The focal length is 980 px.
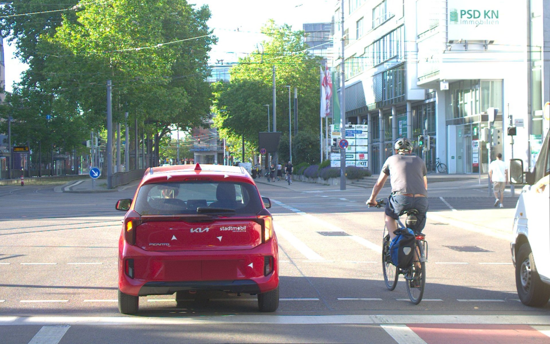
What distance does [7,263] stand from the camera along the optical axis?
14.6 meters

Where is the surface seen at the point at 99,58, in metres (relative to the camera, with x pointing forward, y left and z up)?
(63.47, 11.24, 7.09)

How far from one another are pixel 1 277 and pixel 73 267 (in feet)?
5.07

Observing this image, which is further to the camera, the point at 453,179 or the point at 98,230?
the point at 453,179

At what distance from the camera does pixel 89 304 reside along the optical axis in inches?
415

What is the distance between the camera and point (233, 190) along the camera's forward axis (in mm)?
9465

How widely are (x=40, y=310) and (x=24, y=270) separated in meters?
3.68

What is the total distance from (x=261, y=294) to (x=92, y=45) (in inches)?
2287

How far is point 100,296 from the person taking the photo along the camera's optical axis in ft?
36.6

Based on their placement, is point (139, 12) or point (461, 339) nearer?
point (461, 339)

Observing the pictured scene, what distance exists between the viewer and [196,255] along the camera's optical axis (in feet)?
30.3

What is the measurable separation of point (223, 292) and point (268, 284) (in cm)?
44

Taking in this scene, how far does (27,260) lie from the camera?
15177 millimetres

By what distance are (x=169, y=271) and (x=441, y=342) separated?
2.57m

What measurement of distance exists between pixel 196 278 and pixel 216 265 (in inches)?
8.9

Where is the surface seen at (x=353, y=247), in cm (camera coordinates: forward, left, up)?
(1781, -146, -142)

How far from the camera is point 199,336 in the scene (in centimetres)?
867

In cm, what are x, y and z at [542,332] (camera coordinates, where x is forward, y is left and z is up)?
(910, -250, -151)

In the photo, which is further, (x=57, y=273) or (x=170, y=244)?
(x=57, y=273)

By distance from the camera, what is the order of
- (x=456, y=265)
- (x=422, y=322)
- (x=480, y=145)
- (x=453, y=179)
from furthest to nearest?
(x=480, y=145) → (x=453, y=179) → (x=456, y=265) → (x=422, y=322)

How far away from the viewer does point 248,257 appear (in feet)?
30.3

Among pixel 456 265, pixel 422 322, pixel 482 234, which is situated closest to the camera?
pixel 422 322

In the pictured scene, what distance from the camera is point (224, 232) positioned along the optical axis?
9.22 metres
